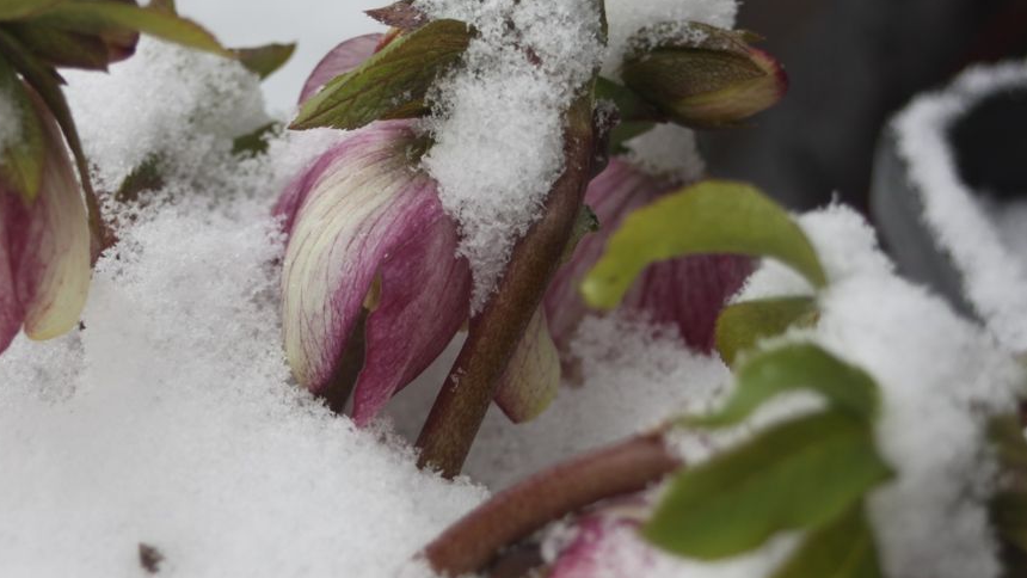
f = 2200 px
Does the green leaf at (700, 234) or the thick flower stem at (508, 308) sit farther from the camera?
the thick flower stem

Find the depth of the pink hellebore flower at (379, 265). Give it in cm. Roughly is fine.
33 cm

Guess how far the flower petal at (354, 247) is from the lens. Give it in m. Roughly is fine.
0.33 m

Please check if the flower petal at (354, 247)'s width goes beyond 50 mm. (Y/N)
N

